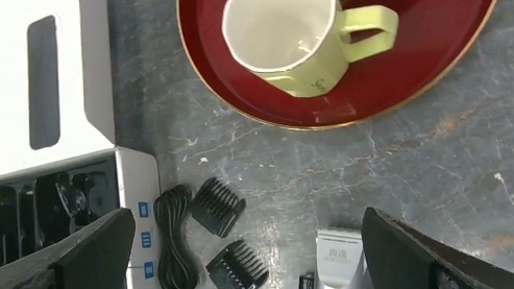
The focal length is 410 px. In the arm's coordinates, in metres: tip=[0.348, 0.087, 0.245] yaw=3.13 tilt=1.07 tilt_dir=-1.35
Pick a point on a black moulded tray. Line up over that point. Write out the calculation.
Black moulded tray: at (7, 221)
Spot straight below the gripper: (353, 220)
Offset right in the image ≈ -0.397 m
Offset up in the image ≈ 0.002 m
Image right, in the arm's axes = (cos(yaw), sin(yaw)) = (cos(3.13), sin(3.13)) = (-1.000, 0.012)
Image up, in the arm's axes = (-sin(yaw), cos(yaw)) = (-0.012, -1.000)
Move = offset right · image right + offset up · image up = -0.397 · (-1.000, 0.012) + 0.002 · (-0.012, -1.000) = (0.397, -0.007) m
Target = tip + move = (0.348, 0.087) + (0.397, -0.007) = (0.745, 0.080) m
Length of the move = √(0.397² + (-0.007)²) = 0.397 m
Lined up to begin with (within 0.02 m)? 0.397 ≥ 0.02, so no
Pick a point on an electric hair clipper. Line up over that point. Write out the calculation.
Electric hair clipper: at (341, 261)
Spot straight below the gripper: (353, 220)
Offset right in the image ≈ -0.006 m
Offset up in the image ≈ -0.032 m
Image right, in the arm's axes = (cos(yaw), sin(yaw)) = (cos(3.13), sin(3.13)) = (-1.000, 0.012)
Image up, in the arm's axes = (-sin(yaw), cos(yaw)) = (-0.012, -1.000)
Move = offset right · image right + offset up · image up = -0.006 · (-1.000, 0.012) + (-0.032) · (-0.012, -1.000) = (0.006, 0.032) m
Target = tip + move = (0.348, 0.087) + (0.006, 0.032) = (0.354, 0.119) m
Length of the move = √(0.006² + 0.032²) = 0.033 m
Lined up to begin with (within 0.02 m)? 0.033 ≥ 0.02, so no
